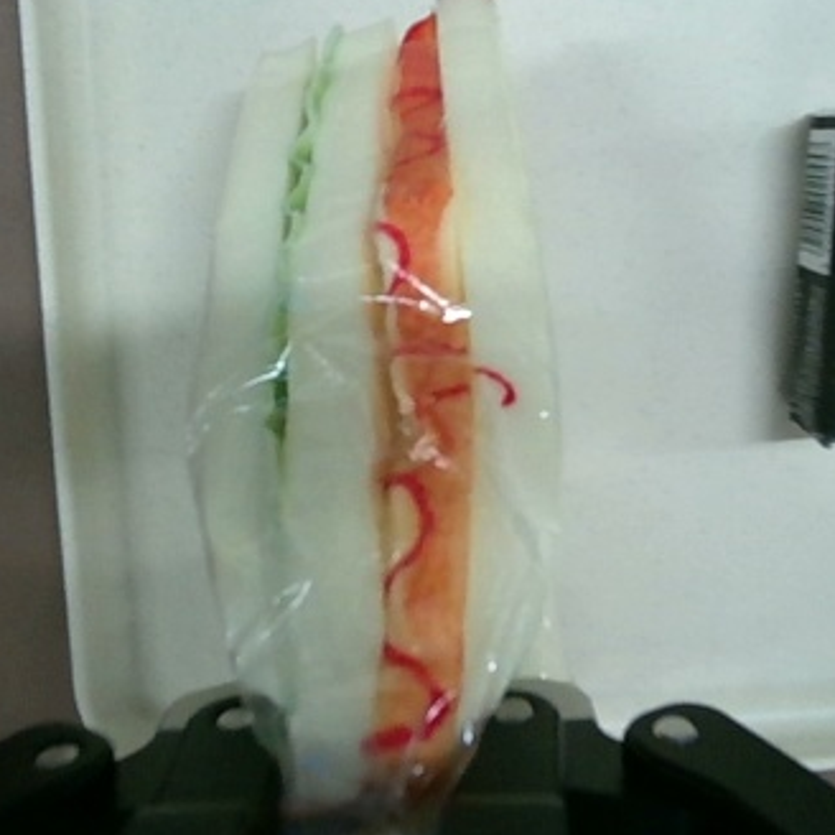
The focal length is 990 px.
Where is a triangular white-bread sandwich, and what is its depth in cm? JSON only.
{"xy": [378, 372], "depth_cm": 12.6}
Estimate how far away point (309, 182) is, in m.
0.15
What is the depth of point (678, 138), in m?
0.23
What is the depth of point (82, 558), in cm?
22.7
